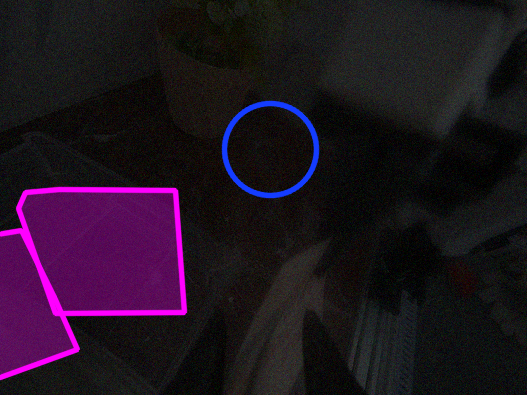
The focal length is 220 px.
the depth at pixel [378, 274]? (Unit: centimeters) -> 49.4 cm
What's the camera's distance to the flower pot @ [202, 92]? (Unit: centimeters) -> 42.1 cm
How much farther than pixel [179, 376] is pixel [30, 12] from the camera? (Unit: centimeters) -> 30.4 cm
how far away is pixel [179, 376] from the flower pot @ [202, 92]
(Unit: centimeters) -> 43.7 cm
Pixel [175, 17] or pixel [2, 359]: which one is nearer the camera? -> pixel [2, 359]
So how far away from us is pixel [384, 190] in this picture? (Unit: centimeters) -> 11.0 cm
